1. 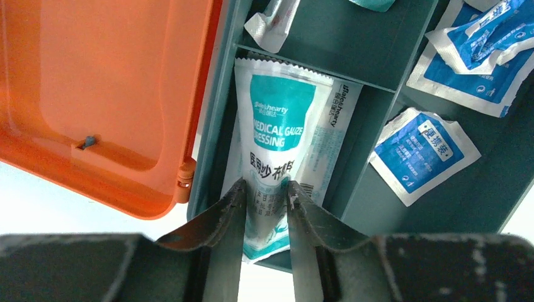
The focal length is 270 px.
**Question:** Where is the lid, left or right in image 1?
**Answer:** Left

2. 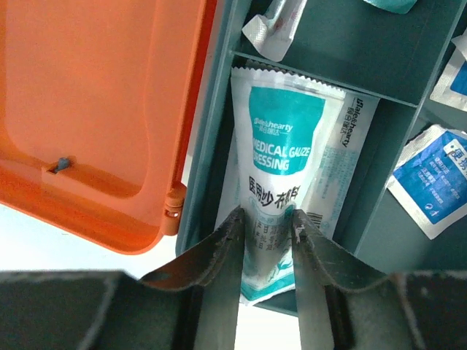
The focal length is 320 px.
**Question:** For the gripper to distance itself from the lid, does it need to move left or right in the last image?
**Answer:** Right

